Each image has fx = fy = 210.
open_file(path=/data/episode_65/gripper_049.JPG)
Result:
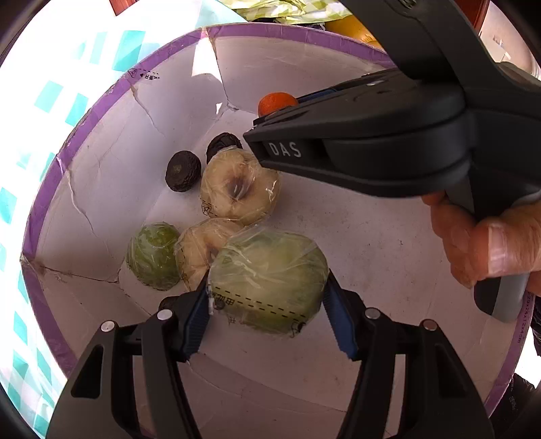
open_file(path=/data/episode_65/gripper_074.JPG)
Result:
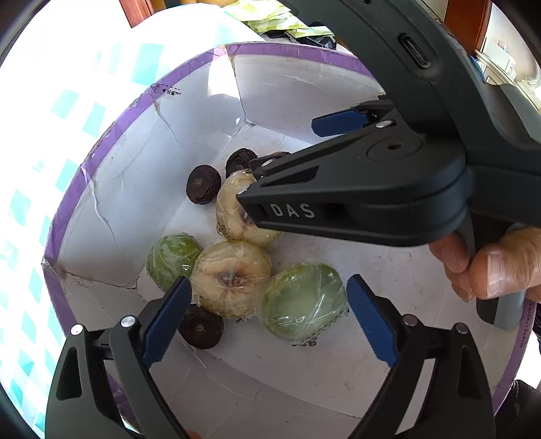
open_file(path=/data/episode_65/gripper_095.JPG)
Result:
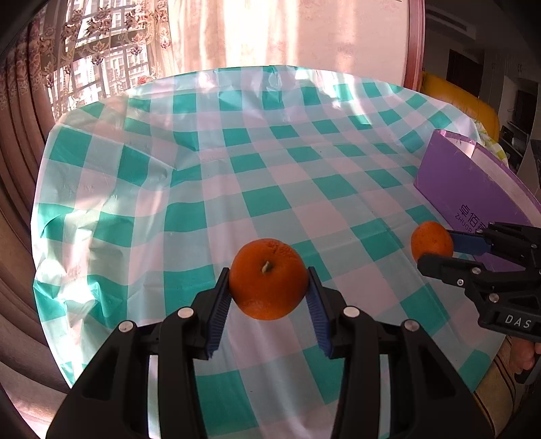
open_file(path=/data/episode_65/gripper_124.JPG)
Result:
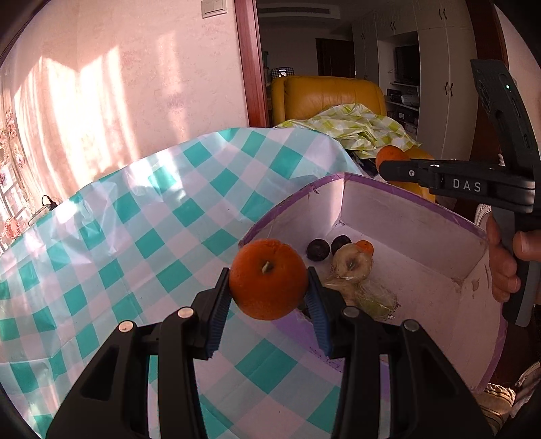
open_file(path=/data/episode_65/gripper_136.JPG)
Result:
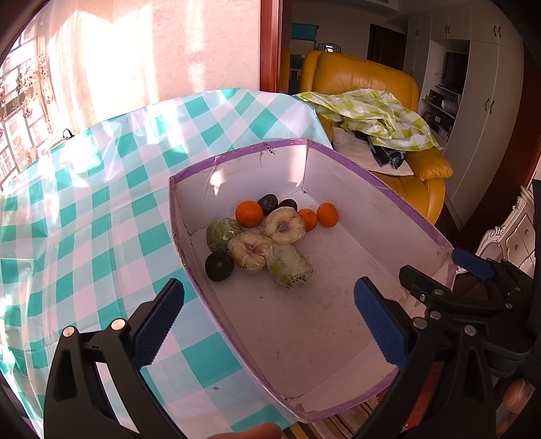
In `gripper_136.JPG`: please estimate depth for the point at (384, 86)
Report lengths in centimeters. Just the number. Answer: 93.7
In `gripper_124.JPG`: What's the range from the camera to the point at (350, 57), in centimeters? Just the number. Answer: 277.2
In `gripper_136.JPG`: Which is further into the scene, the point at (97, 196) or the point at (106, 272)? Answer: point at (97, 196)
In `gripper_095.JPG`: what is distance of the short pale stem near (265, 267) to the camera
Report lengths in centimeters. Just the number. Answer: 9.5
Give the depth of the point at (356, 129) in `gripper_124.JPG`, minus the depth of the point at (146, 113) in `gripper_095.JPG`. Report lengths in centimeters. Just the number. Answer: 60.7
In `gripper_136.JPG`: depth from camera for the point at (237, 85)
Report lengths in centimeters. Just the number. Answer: 65.8
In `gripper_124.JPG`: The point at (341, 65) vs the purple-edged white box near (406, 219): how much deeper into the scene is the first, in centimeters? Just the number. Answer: 279.5
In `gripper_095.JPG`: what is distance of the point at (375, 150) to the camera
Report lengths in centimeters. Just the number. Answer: 42.0
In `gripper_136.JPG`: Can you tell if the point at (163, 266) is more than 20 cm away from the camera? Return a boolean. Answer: true
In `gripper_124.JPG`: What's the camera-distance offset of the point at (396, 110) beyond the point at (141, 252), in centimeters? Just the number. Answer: 168.5
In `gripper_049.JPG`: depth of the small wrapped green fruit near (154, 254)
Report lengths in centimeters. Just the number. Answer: 13.9
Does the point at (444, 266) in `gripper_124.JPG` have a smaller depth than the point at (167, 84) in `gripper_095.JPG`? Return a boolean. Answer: true
